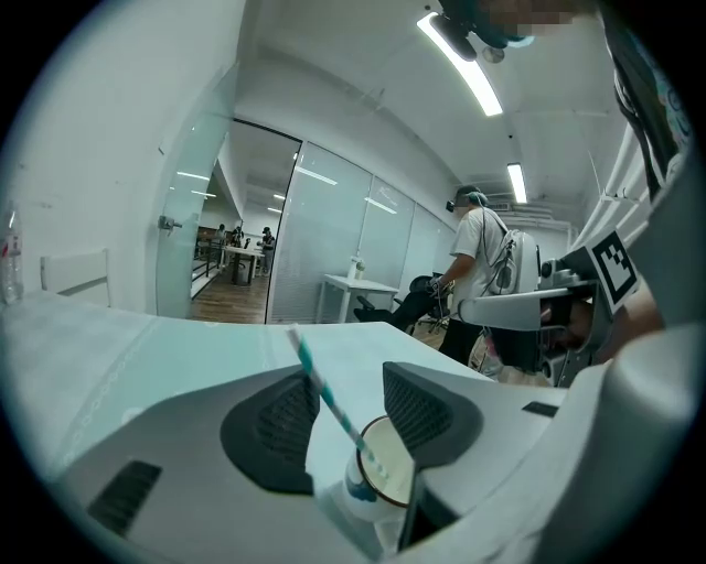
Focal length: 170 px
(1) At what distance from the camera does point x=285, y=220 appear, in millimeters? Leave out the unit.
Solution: 1730
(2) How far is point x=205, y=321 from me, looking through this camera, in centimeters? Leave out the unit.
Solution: 151.3
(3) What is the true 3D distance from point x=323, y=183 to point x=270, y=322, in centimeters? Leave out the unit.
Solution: 182.9
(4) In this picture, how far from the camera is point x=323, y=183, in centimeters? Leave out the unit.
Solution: 188.4
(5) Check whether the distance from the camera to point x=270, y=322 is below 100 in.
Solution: yes
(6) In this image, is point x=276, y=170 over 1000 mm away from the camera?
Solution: yes
